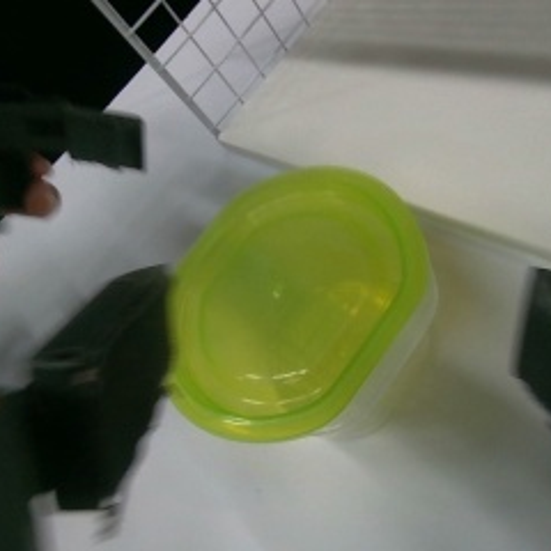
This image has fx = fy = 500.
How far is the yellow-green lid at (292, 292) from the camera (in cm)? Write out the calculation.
Real size ≈ 10.1 cm
Opposite edges: (200, 424), (373, 180)
Apparent size = √((373 − 200)² + (424 − 180)²) = 299 px
Depth = focal length × real size ÷ apparent size = 500 × 10.1 ÷ 299 = 16.9 cm
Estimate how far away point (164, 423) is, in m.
0.251
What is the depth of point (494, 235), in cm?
20.0
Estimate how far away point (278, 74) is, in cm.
33.7
